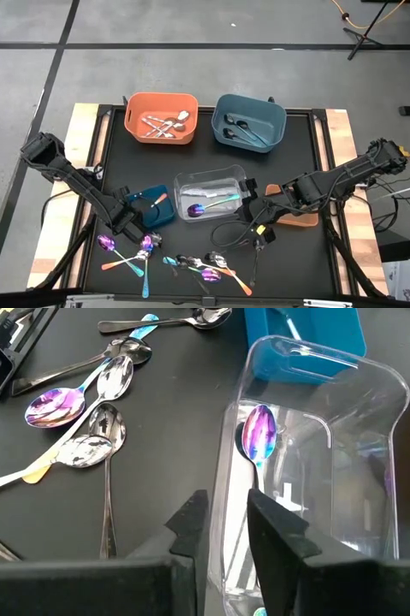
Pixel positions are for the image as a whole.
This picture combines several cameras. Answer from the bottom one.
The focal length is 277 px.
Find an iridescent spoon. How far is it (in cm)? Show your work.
Location: (258, 432)
Endpoints: (242, 443), (272, 450)
Apparent span = sqrt((272 - 242)**2 + (450 - 443)**2) = 31 px
Actual span ~ 3.7 cm
Distance from the camera = focal length * actual span / apparent span = 277 * 3.7 / 31 = 33.1 cm
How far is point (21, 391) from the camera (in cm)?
29.7
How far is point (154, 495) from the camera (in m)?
0.30
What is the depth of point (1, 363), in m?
0.28
